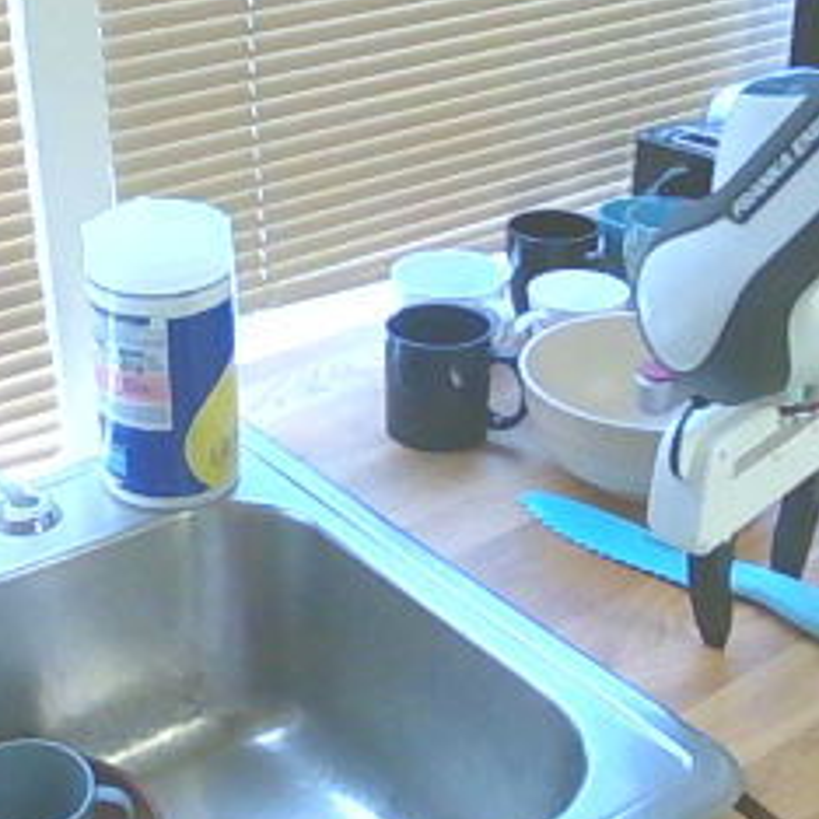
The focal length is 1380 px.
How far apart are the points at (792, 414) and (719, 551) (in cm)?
9.0
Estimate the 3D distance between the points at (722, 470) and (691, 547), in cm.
4.7
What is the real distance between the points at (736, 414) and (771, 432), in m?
0.041
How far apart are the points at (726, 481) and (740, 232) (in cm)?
21.2
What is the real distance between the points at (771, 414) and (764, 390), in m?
0.149
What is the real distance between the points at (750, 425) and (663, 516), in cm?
7.0
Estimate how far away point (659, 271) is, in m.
0.664
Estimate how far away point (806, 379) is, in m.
0.654
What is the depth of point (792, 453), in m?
0.816
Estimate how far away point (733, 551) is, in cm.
81.7
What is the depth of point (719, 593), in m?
0.823
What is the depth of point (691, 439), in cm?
76.1
